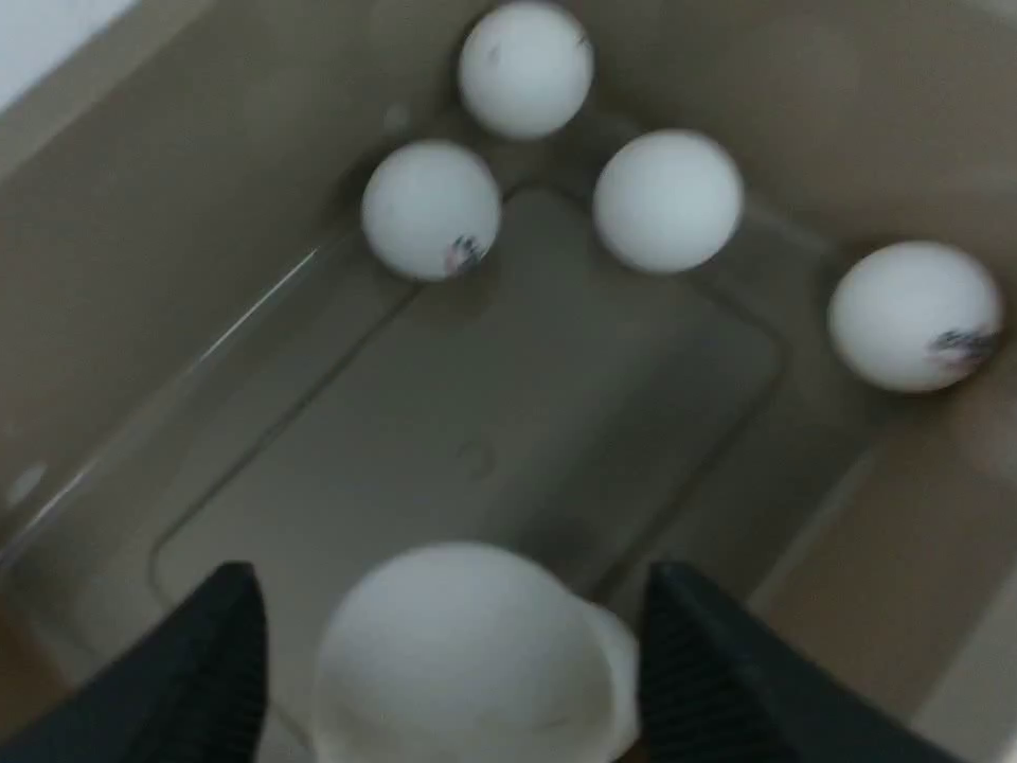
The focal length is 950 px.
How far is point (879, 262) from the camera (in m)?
0.257
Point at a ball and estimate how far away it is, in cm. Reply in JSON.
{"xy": [917, 308], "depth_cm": 24.9}
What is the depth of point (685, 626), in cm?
10.1
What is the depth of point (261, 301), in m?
0.302
